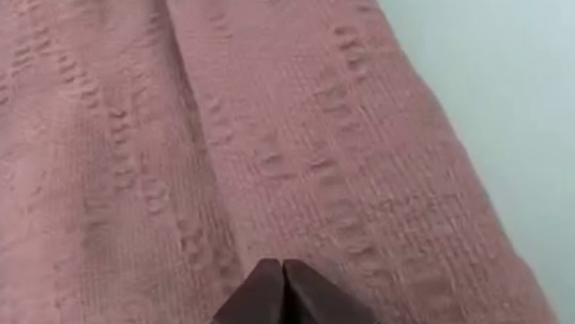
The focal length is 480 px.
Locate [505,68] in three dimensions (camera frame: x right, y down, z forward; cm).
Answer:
(7.3, -3.1, 17.2)

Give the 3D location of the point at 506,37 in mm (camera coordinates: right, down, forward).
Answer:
(76, -43, 178)

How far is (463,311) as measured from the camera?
9.9 centimetres

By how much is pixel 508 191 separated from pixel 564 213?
16 mm

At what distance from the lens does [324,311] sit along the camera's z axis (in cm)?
7.7

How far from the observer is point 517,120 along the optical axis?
162 mm

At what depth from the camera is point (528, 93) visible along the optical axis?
0.166 meters

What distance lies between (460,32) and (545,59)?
1.14 inches

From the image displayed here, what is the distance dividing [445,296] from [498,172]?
0.069 m

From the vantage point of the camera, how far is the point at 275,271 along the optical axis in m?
0.097

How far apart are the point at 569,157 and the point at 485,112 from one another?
0.028 m

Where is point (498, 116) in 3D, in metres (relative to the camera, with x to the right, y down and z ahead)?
(0.068, -0.014, 0.164)

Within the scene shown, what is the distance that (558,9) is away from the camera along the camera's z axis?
18.0 centimetres

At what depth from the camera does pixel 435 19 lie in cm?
18.5

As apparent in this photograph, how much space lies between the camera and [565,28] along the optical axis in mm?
176

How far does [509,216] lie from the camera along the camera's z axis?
14.9 centimetres
